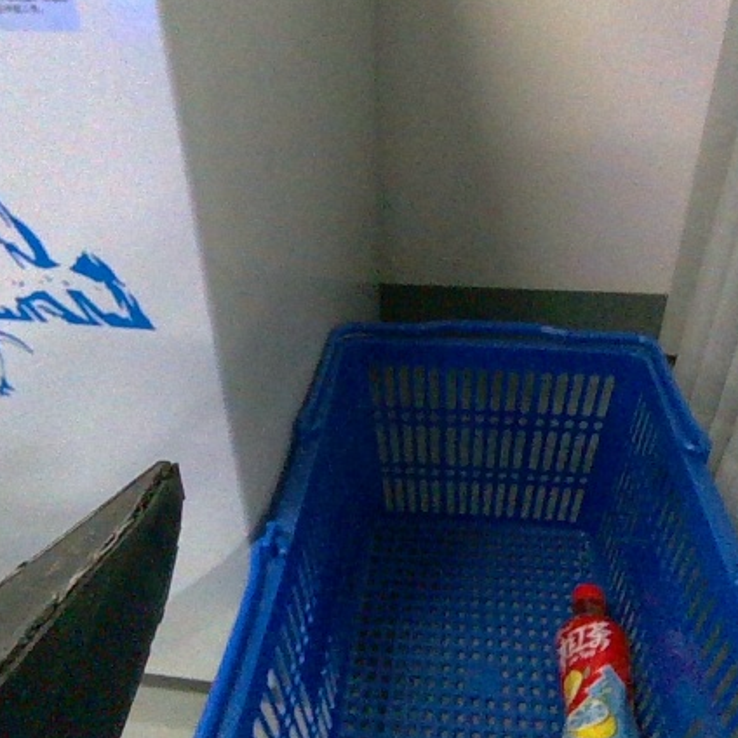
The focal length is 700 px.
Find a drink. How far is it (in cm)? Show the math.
Position in the image: (594, 667)
Opposite edges: (558, 665), (628, 662)
Size in the image = √((628 − 558)² + (665 − 662)²) = 70 px
Actual size ≈ 6.3 cm
Distance from the camera = focal length × actual size / size in the image = 700 × 6.3 / 70 = 63.0 cm
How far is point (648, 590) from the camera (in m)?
0.596
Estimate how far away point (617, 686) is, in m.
0.586
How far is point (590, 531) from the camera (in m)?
0.761
